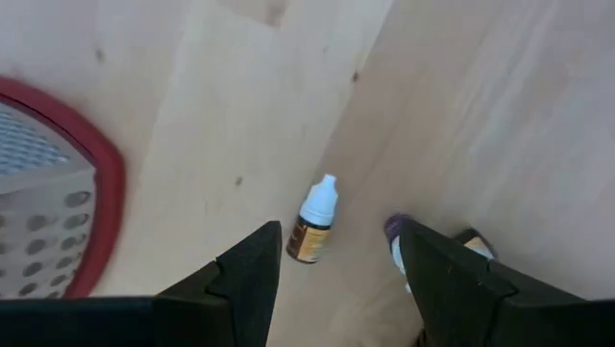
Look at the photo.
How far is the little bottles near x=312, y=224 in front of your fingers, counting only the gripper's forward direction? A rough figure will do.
4 cm
